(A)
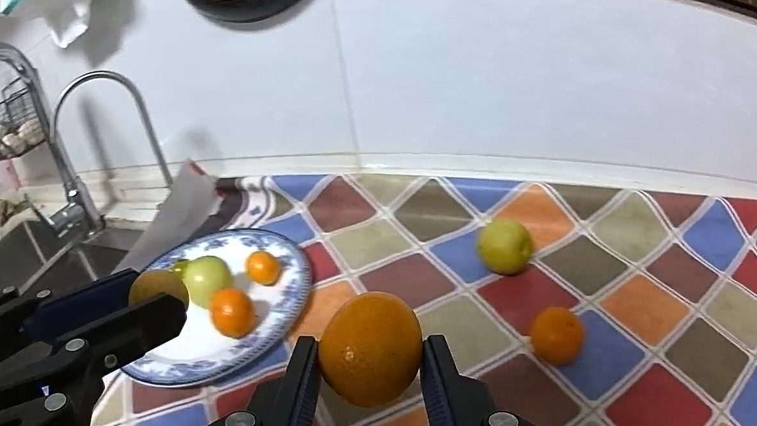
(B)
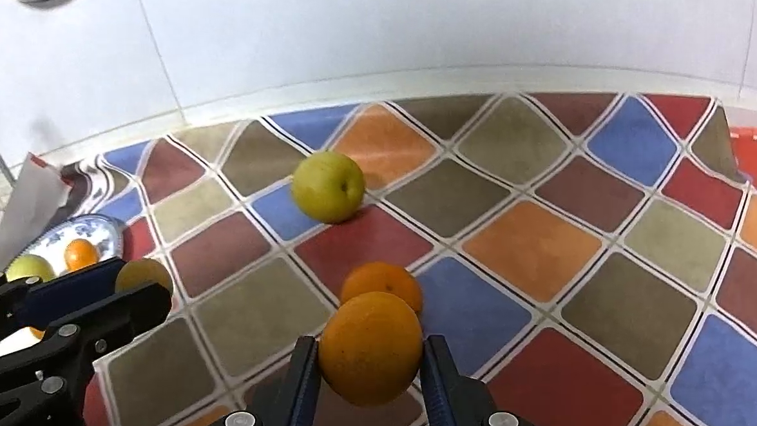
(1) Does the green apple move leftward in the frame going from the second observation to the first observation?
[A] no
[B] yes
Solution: A
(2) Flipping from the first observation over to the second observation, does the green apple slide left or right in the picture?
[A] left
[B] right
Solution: A
